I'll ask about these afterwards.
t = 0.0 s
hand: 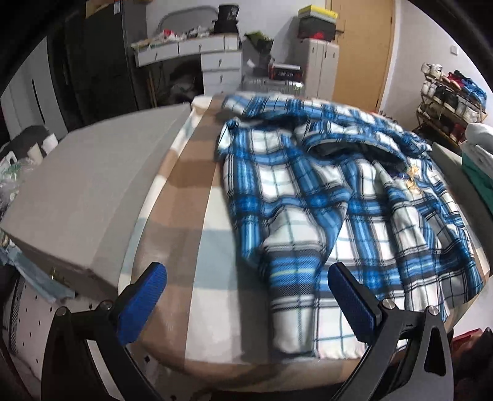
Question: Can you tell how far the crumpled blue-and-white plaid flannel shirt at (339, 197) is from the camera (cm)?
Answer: 16.7 cm

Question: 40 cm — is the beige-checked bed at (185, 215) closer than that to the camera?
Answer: yes

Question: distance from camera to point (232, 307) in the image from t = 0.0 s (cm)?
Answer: 12.3 cm

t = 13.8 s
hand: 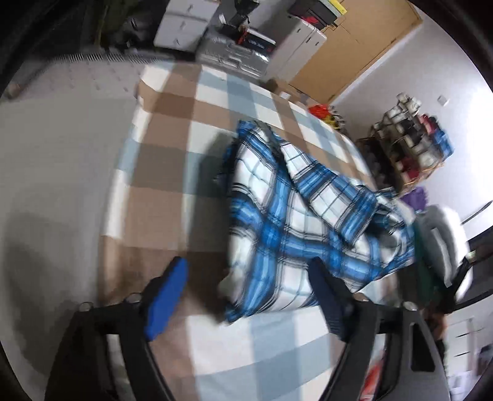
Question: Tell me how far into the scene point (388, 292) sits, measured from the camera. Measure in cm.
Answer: 30.2 cm

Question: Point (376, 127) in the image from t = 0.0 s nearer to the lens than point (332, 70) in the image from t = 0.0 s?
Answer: yes

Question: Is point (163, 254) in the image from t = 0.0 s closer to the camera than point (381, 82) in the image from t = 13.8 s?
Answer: yes

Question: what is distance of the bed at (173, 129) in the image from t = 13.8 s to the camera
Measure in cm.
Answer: 19.4 cm

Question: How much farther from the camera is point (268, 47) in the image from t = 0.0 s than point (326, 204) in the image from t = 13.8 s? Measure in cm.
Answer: 88.0 cm

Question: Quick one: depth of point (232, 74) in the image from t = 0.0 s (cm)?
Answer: 110.0 cm

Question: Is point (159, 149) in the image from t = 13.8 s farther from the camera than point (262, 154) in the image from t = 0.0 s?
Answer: no

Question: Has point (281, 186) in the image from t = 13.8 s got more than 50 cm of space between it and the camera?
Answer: no

